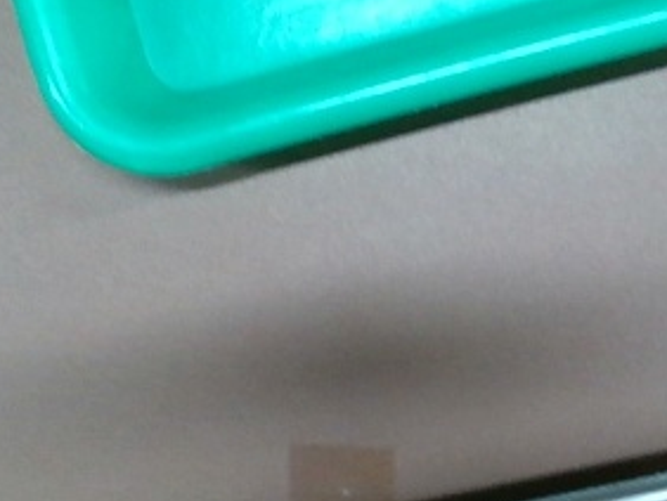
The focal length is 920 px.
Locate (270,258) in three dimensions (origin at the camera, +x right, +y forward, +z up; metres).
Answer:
(-0.016, 0.250, -0.003)

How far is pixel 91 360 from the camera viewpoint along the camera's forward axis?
25.9cm

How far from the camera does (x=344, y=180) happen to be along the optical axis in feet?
0.810

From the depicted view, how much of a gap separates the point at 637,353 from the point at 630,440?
0.024 meters

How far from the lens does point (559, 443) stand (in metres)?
0.243

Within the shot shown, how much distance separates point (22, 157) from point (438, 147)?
111 mm

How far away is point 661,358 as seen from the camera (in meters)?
0.238

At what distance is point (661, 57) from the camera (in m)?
0.234

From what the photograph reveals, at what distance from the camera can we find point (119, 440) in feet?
0.849

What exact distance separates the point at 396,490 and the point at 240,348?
0.058 metres

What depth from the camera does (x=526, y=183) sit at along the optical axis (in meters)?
0.240

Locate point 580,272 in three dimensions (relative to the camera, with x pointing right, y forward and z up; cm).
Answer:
(6.6, 24.0, -0.6)

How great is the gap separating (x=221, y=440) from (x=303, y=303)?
4.5 cm

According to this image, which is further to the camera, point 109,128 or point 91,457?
point 91,457

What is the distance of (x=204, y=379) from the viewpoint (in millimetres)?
255

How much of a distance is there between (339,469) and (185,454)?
0.043 metres

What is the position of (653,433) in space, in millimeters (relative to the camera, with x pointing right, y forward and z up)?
(87, 239, -50)

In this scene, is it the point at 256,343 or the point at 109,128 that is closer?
the point at 109,128

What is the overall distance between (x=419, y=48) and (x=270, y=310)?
0.259 ft

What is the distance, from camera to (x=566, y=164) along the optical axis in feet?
0.783
